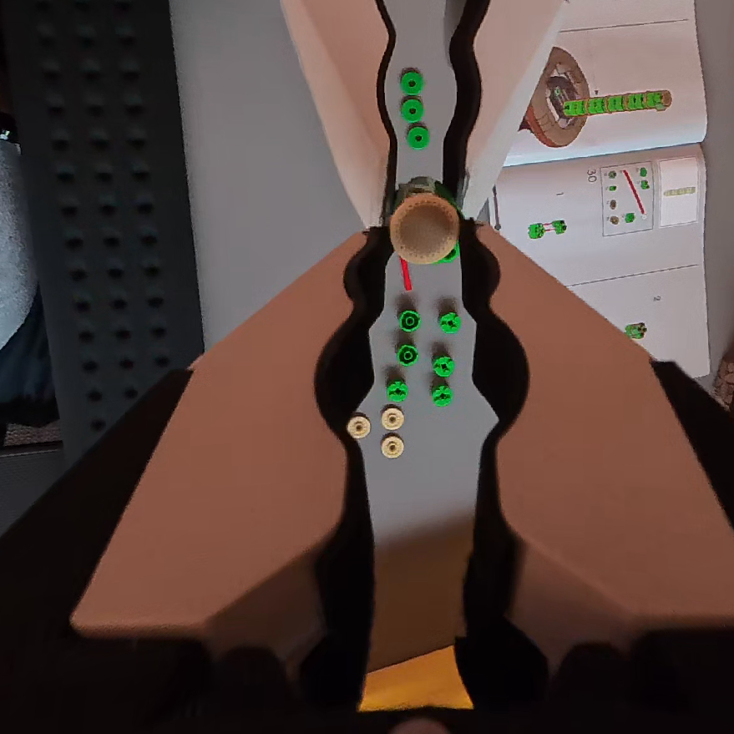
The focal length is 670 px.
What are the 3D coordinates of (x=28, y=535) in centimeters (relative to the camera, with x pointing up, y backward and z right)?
(-1.7, -7.9, -3.5)

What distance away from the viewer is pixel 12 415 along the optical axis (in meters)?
0.68

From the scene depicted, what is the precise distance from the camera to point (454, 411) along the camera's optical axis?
0.54 metres

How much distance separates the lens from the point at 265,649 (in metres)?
0.07

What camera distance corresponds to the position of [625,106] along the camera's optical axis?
469mm

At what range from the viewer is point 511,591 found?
74mm

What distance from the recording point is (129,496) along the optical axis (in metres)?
0.08

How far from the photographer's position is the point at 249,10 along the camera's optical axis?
444 mm

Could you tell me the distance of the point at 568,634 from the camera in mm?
70

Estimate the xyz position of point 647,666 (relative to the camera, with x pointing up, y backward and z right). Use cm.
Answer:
(-2.7, -6.4, 2.7)

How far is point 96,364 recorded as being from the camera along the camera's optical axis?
0.49 m
